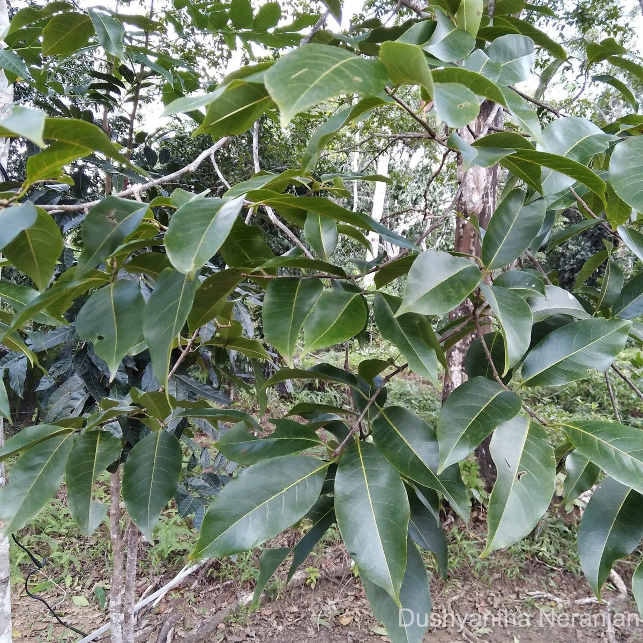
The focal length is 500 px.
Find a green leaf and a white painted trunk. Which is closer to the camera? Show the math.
Green leaf: pixel (372, 516), depth ≈ 44.7 cm
White painted trunk: pixel (376, 215), depth ≈ 463.6 cm
Compare the depths: 44.7 < 463.6
Closer to the camera: green leaf
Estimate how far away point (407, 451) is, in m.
0.483
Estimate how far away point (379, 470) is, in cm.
47.0
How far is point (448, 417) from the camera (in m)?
0.464
